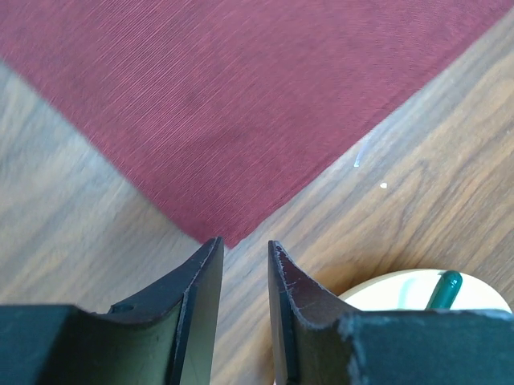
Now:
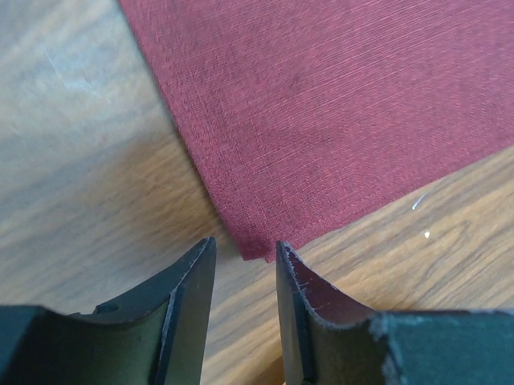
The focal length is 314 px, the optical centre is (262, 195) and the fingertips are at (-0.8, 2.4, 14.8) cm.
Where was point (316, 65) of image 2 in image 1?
[203, 80]
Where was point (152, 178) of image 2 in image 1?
[112, 208]
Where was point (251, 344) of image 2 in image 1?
[250, 322]
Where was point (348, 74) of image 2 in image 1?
[235, 76]
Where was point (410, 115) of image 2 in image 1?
[310, 88]
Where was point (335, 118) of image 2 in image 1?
[238, 115]
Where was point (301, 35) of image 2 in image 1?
[182, 62]
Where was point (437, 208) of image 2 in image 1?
[382, 158]
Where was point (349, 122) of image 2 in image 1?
[253, 113]
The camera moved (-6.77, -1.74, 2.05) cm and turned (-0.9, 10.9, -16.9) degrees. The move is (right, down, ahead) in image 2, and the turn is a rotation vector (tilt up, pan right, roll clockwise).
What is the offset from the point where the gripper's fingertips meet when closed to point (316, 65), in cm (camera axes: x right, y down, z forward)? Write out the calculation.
Match in image 1: (203, 80)
Lens distortion: small
With the camera's turn undone = (203, 80) rotated by (0.9, -10.9, 16.9) degrees = (178, 47)
Shift in x = 178 - 316 = -138 px
Pixels from centre = 178 - 262 = -84 px
Depth = (focal length × move right - pixels from centre × move ahead) / shift = (314 × (-6.77) - (-84) × 2.05) / (-138) = (-2125.78 - (-172.2)) / (-138) = -1953.58 / (-138) = 14.2 cm
Right of the camera = (x - centre x) × depth / focal length = (316 - 262) × 14.2 / 314 = 2.4 cm
Down from the camera = (y - centre y) × depth / focal length = (65 - 195) × 14.2 / 314 = -5.9 cm
From the fingertips = (right, down, depth) - fingertips = (2.4, -5.9, 14.2) - (-0.8, 2.4, 14.8) = (3.2, -8.3, -0.6) cm
Between the fingers? no
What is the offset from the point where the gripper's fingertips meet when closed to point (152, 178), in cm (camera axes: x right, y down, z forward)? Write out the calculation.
Match in image 1: (112, 208)
Lens distortion: small
With the camera's turn undone = (112, 208) rotated by (0.9, -10.9, 16.9) degrees = (35, 145)
Shift in x = 35 - 152 = -117 px
Pixels from centre = 35 - 262 = -227 px
Depth = (focal length × move right - pixels from centre × move ahead) / shift = (314 × (-6.77) - (-227) × 2.05) / (-117) = (-2125.78 - (-465.35)) / (-117) = -1660.43 / (-117) = 14.2 cm
Right of the camera = (x - centre x) × depth / focal length = (152 - 262) × 14.2 / 314 = -5.0 cm
Down from the camera = (y - centre y) × depth / focal length = (178 - 195) × 14.2 / 314 = -0.8 cm
From the fingertips = (right, down, depth) - fingertips = (-5.0, -0.8, 14.2) - (-0.8, 2.4, 14.8) = (-4.2, -3.2, -0.6) cm
Between the fingers? no
